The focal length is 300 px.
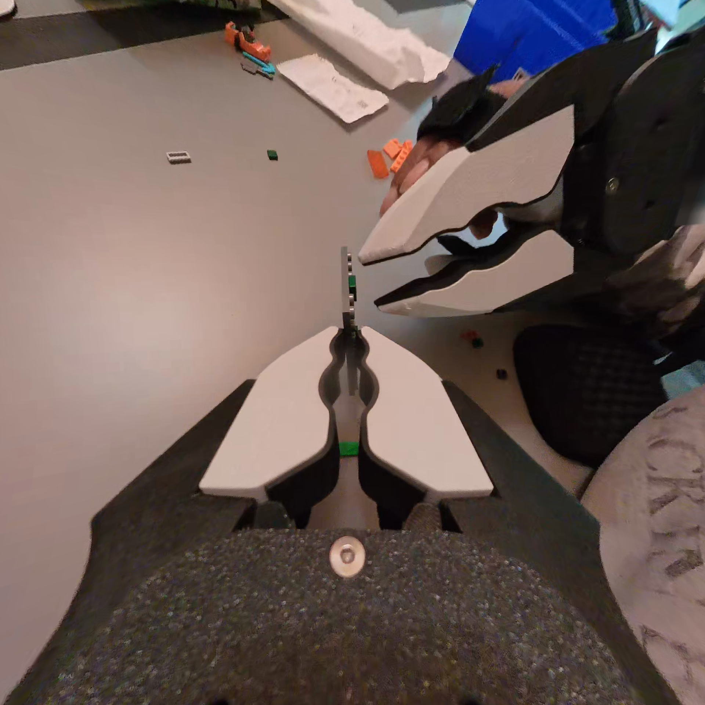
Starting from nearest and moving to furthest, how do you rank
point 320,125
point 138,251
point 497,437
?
point 497,437
point 138,251
point 320,125

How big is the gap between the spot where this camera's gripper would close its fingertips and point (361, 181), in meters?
0.223

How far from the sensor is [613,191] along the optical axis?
121mm

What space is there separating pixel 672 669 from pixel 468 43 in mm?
779

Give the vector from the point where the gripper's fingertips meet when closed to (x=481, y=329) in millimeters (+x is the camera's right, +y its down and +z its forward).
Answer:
(120, -12, 129)

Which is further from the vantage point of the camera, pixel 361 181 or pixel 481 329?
pixel 361 181

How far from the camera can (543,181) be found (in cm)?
11.8

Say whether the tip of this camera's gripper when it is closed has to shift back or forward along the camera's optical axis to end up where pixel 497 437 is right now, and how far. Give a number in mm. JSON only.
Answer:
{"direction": "back", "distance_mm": 68}

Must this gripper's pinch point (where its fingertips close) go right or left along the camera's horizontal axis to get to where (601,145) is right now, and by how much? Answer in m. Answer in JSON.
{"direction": "right", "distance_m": 0.097}

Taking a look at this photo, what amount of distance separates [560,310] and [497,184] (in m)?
0.264

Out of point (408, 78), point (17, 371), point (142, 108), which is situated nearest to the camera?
point (17, 371)

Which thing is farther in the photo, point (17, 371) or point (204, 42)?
point (204, 42)

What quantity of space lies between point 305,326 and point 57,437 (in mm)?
143

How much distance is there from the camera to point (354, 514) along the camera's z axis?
17.6 cm

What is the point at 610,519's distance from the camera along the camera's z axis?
8.02 inches

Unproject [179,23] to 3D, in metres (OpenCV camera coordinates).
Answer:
(-0.173, -0.329, 0.296)

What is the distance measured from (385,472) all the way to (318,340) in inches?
2.35

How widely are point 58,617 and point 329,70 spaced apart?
49.9 cm

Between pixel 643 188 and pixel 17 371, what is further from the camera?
pixel 17 371

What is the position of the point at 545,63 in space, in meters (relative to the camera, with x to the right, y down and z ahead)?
(0.310, -0.464, 0.475)

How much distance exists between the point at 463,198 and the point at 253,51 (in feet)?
1.155

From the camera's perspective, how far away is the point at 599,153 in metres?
0.116

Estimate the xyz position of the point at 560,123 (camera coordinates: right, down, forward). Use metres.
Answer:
(0.077, -0.084, 0.109)

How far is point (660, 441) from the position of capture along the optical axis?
216 mm

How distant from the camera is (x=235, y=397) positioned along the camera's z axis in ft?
0.284

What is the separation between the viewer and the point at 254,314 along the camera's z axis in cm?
20.4

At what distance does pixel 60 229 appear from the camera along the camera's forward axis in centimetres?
18.2
